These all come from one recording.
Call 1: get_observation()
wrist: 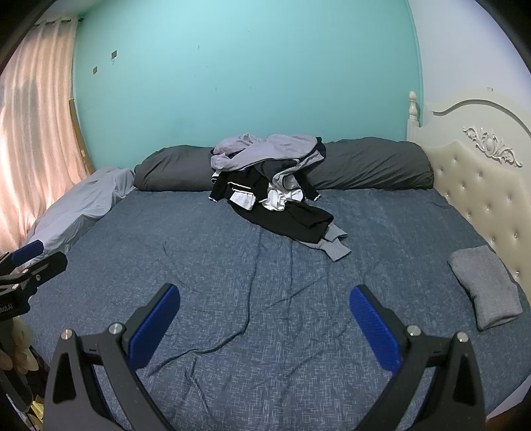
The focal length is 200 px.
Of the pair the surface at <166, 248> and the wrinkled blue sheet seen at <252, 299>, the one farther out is the surface at <166, 248>.
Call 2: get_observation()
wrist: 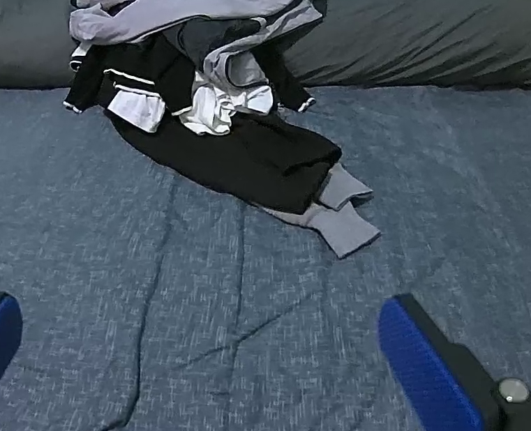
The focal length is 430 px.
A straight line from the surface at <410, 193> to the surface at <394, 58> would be 38.2 centimetres long.
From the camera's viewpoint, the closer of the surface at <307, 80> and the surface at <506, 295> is the surface at <506, 295>.
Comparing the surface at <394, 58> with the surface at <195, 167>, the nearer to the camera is the surface at <195, 167>.
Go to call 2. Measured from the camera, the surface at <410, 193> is 67.2 centimetres away.
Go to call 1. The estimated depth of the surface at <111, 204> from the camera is 105.8 centimetres.
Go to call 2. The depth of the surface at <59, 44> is 87.9 centimetres.
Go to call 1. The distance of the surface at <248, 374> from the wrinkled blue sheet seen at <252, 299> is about 20.8 centimetres.
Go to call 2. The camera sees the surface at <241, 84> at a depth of 76.7 centimetres.
